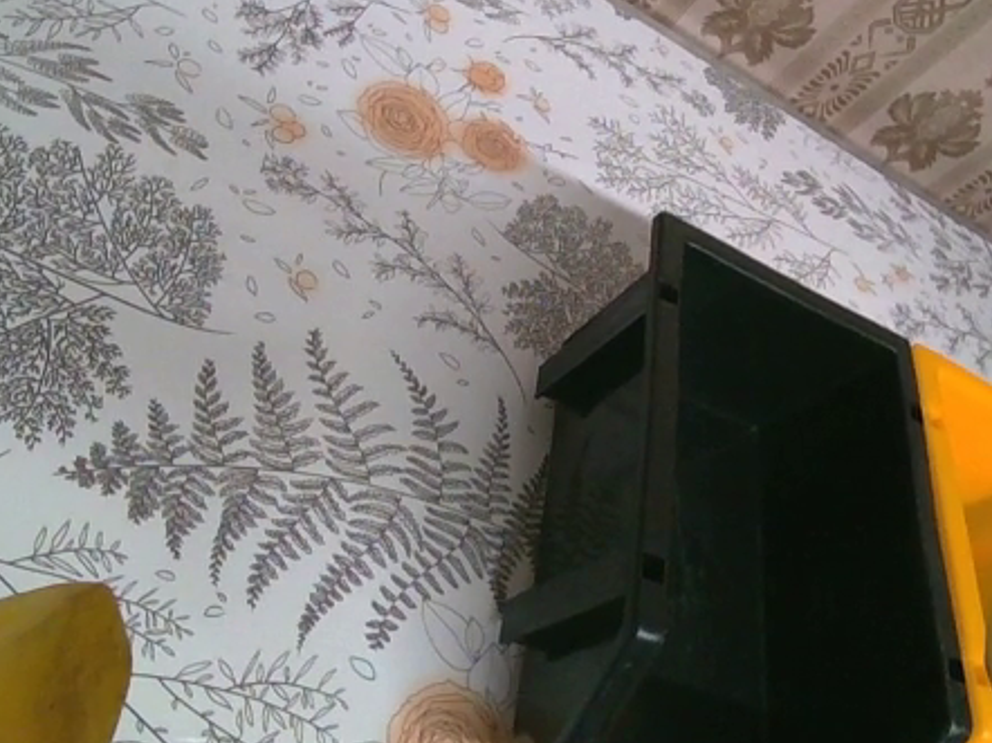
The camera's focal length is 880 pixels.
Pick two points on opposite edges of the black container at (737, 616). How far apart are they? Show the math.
Actual size ~ 12.8 cm
Edges: (544, 525), (934, 525)
Size in pixels = 934 - 544 = 390 px
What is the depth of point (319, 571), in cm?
26.5
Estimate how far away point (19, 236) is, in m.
0.266
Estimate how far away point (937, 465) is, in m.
0.302
